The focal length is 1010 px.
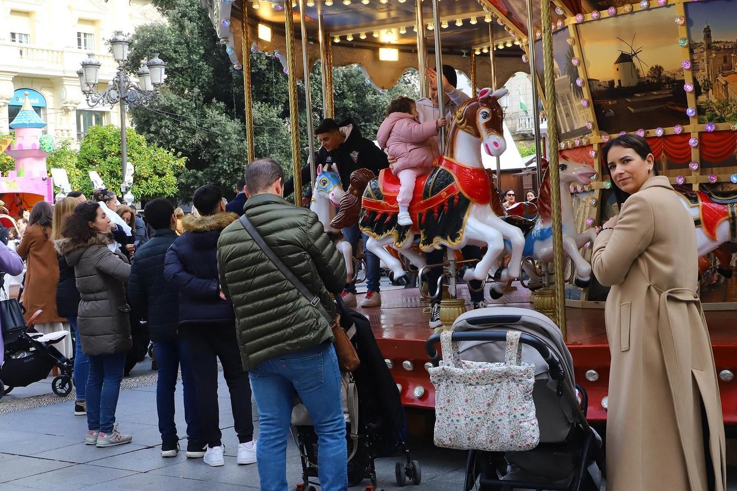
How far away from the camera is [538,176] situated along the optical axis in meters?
8.30

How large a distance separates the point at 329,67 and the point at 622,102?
4.65m

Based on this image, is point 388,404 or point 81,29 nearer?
point 388,404

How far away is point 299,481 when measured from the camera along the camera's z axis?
648 centimetres

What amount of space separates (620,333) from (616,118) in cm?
502

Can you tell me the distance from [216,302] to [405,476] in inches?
66.6

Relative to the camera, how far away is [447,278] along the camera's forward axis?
26.8 ft

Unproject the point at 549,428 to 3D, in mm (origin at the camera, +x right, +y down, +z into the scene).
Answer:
(770, 780, 4306)

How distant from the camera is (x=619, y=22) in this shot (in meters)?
8.43

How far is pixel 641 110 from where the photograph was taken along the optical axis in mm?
8578

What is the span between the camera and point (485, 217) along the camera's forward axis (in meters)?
7.89

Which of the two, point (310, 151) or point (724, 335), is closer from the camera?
point (724, 335)

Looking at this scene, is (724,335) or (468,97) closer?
(724,335)

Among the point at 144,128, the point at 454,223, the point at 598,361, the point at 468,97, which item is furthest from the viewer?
the point at 144,128

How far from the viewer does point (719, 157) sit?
8312 millimetres

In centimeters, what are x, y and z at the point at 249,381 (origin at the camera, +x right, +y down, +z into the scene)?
(-72, 83, 616)

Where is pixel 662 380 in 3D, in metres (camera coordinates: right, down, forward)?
(1.18, 0.54, 4.04)

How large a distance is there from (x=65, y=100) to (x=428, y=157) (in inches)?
1585

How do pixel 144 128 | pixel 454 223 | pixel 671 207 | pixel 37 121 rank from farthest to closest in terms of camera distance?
pixel 37 121 → pixel 144 128 → pixel 454 223 → pixel 671 207

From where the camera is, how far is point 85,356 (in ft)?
27.3

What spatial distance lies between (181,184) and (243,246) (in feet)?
83.0

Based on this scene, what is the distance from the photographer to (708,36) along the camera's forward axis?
810 centimetres

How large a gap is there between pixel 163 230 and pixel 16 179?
1088 inches
